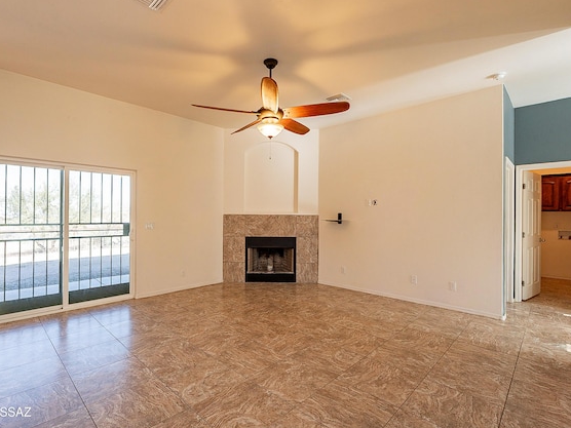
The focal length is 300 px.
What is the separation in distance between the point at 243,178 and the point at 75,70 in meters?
3.29

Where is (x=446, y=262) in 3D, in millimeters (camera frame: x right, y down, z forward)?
(2393, 722, 4569)

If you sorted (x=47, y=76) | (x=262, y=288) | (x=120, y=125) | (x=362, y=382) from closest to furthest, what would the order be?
(x=362, y=382) → (x=47, y=76) → (x=120, y=125) → (x=262, y=288)

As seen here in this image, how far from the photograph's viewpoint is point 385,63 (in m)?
3.45

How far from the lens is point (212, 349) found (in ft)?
9.84

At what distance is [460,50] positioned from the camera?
10.6 ft

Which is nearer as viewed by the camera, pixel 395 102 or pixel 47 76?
pixel 47 76

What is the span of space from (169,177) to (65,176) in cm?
155

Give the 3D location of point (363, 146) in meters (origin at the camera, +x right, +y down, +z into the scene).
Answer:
(1.40, -1.24, 5.47)

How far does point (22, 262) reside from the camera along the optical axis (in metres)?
3.76

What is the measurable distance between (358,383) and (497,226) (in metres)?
3.05

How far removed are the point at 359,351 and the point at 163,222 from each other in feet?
12.2

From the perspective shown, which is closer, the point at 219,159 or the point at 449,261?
the point at 449,261

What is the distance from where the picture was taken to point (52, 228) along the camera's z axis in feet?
13.0

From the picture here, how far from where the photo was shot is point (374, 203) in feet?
17.4

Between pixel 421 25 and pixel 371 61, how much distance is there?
0.68 metres

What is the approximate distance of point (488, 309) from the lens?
4220 millimetres

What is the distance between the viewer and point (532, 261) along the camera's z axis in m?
5.37

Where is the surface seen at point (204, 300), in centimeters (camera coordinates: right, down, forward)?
(-130, 138, 469)

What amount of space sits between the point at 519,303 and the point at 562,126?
2.80 metres

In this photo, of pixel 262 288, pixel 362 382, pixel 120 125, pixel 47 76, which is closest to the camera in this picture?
pixel 362 382

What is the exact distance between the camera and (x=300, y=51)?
10.4 feet
